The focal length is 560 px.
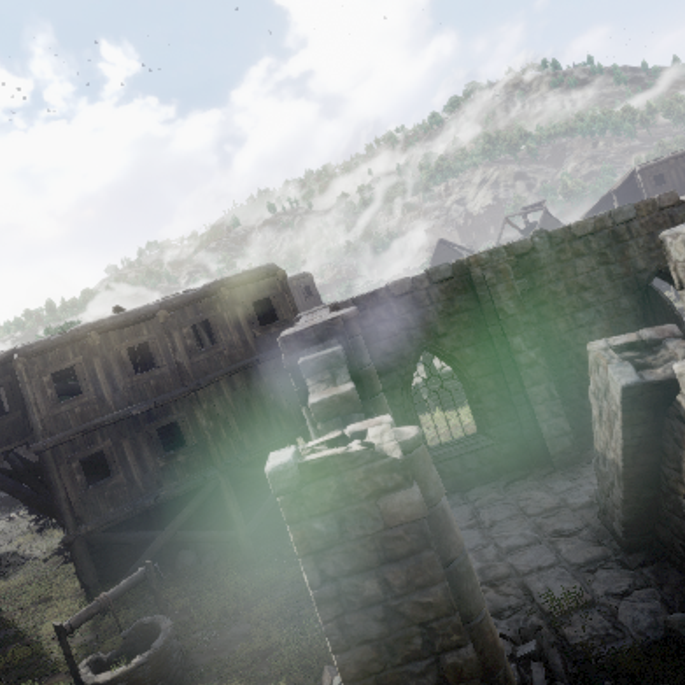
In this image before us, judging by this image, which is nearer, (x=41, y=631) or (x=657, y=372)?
(x=657, y=372)

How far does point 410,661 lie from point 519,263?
12.0m

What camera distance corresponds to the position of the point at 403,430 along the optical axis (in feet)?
20.1

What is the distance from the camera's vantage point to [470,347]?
52.3 ft

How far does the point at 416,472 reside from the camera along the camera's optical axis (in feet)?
19.6

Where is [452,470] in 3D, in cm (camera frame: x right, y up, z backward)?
(304, -353, -1631)

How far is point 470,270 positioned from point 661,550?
7.66m

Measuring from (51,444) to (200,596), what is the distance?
6.28 meters

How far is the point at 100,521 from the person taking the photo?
1692 centimetres

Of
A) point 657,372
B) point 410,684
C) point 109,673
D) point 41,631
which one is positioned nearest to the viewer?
point 410,684

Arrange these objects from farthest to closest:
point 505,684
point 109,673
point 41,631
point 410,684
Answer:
point 41,631 → point 109,673 → point 505,684 → point 410,684

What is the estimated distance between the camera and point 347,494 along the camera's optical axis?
5599 mm

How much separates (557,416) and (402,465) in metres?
11.1

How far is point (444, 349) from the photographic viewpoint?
52.1ft

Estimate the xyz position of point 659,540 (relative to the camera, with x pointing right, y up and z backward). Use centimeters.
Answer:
(560, -348, -1072)

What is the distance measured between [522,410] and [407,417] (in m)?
3.13

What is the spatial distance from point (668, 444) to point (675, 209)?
937 centimetres

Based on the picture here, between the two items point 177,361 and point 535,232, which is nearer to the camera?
point 535,232

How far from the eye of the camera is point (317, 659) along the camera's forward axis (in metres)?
11.0

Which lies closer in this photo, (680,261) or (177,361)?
(680,261)

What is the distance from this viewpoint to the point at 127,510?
17.3 m

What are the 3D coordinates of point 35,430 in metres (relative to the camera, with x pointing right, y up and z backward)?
(-9.16, -2.59, -16.37)

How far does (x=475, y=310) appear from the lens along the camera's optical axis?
15823 mm
